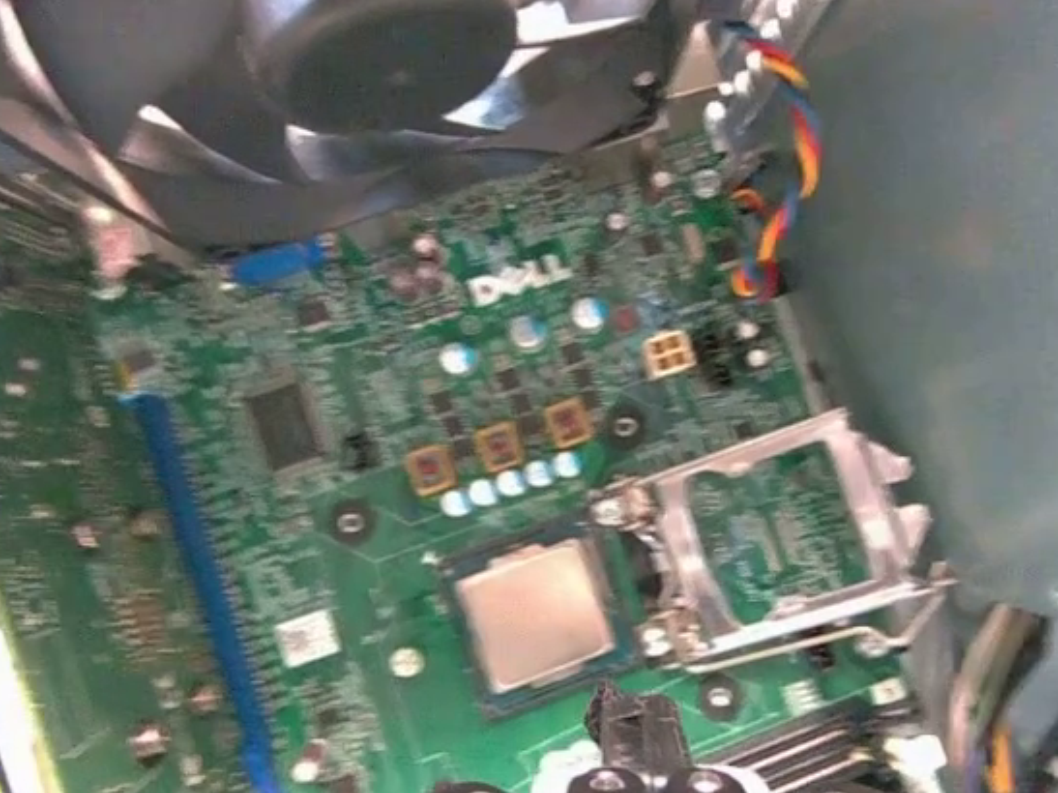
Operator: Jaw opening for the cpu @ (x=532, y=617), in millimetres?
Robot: roughly 35 mm
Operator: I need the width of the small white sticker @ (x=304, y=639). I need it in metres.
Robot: Probably around 0.015 m.
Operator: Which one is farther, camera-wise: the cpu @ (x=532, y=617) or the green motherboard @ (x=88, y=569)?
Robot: That's the cpu.
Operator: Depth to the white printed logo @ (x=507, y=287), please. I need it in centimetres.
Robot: The depth is 20.6 cm.
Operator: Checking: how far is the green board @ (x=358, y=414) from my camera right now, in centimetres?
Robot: It's 20.0 cm away.
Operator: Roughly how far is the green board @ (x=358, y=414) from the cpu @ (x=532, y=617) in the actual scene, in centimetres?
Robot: The distance is about 6.9 cm.
